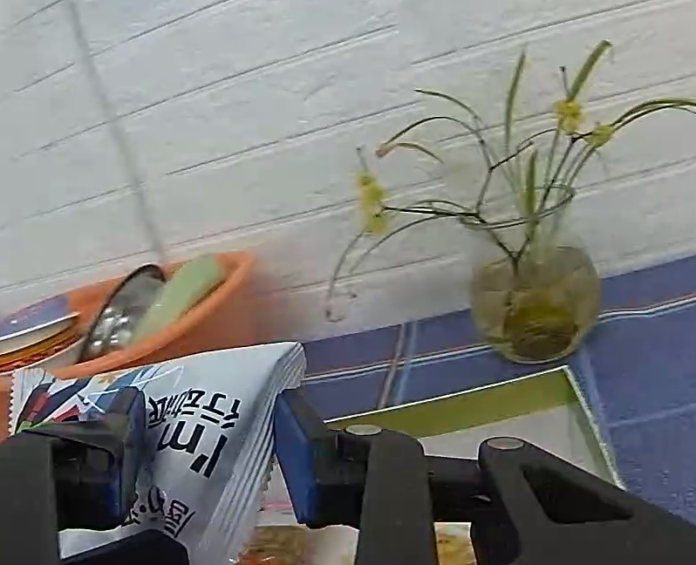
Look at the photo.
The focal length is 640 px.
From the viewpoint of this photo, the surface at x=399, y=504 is 7.8 centimeters away.
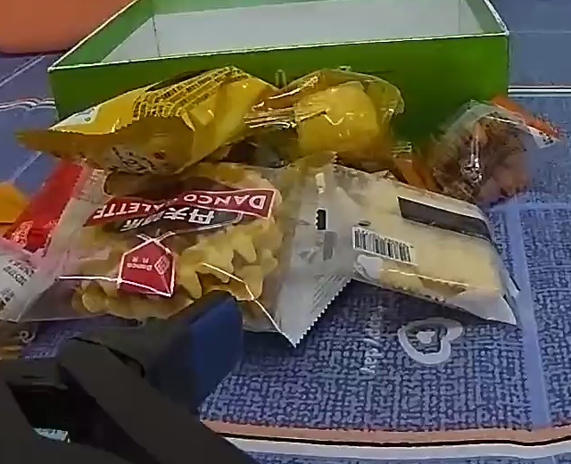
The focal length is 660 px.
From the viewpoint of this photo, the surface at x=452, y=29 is 54.6 centimeters away.
